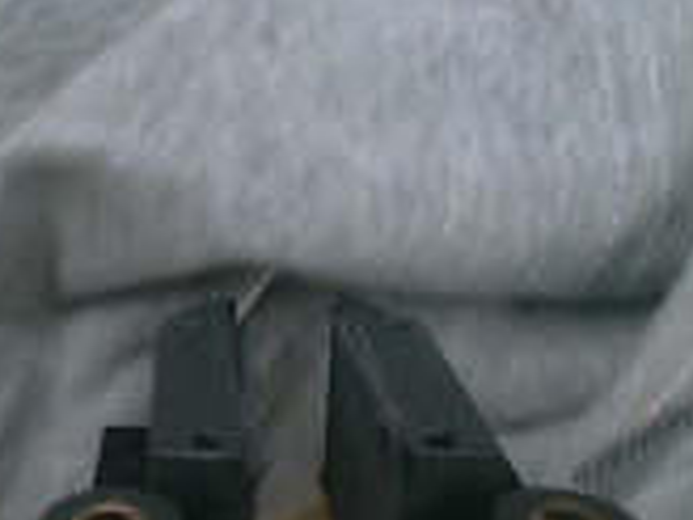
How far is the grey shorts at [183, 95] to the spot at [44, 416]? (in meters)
0.044 meters.

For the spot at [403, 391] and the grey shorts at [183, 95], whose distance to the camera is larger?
The grey shorts at [183, 95].

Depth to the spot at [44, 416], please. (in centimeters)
11.0 centimeters.

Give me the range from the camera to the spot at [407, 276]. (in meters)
0.116 meters.

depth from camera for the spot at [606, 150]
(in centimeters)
12.2 centimeters.

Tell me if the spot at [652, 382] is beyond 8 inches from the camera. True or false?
False.

